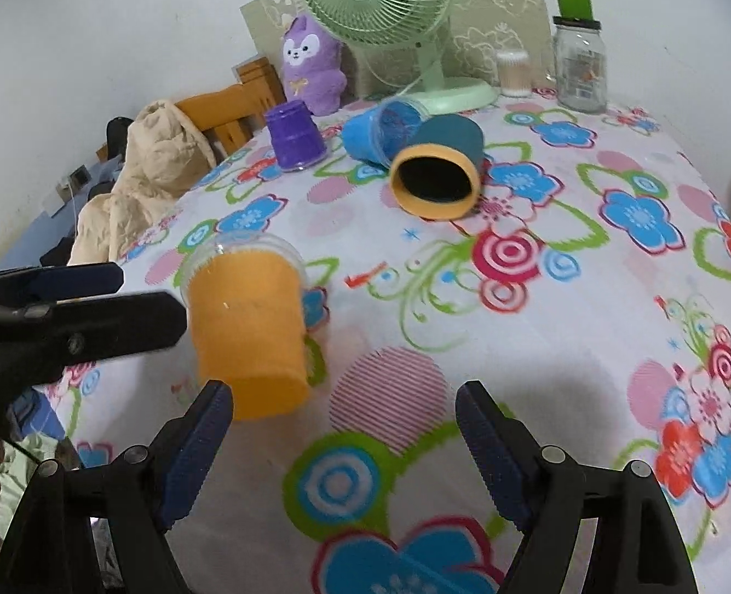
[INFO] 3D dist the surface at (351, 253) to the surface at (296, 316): 9.7 centimetres
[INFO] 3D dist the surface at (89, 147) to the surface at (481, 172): 151.8 centimetres
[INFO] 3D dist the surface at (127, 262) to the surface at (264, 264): 33.0 centimetres
